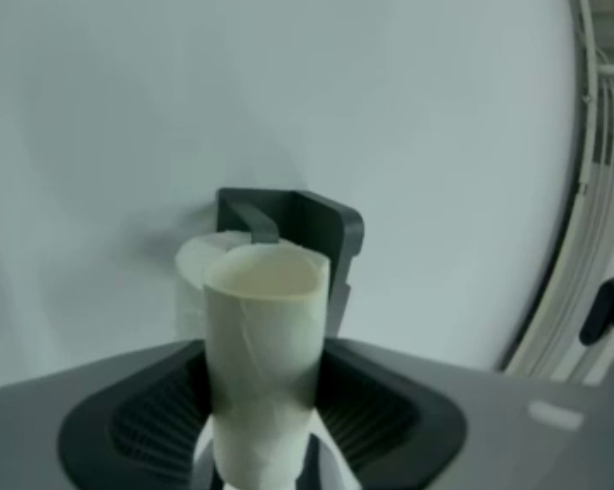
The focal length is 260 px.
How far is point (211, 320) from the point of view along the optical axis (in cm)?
7.7

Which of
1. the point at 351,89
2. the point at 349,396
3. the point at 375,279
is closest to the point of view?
the point at 349,396

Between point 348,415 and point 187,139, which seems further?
point 187,139

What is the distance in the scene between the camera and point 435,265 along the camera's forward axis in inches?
15.96

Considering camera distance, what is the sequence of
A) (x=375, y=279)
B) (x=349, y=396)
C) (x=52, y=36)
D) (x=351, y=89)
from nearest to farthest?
(x=349, y=396)
(x=52, y=36)
(x=351, y=89)
(x=375, y=279)

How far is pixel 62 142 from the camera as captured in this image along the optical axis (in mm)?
138

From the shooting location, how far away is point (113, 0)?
0.115 m

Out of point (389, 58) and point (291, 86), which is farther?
point (389, 58)

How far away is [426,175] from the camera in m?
0.333

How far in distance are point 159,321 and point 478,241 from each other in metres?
0.525

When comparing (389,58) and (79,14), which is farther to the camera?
(389,58)

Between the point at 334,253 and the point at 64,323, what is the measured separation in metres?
0.266

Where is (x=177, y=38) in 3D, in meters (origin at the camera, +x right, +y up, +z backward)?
(-0.101, 0.170, -0.153)

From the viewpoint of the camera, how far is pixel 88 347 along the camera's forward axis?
20.3 centimetres

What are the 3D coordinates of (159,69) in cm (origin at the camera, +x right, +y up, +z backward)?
(-11.5, 14.2, -15.7)

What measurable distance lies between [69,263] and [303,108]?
0.264 metres

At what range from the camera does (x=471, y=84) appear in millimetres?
329

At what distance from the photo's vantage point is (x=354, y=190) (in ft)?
0.937

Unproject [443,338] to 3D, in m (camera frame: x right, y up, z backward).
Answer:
(0.288, -0.198, -0.521)

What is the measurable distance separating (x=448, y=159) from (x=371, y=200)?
0.499 feet

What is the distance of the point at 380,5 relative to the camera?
225mm

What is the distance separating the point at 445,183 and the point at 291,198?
24.6 centimetres

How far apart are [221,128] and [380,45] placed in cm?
20.7
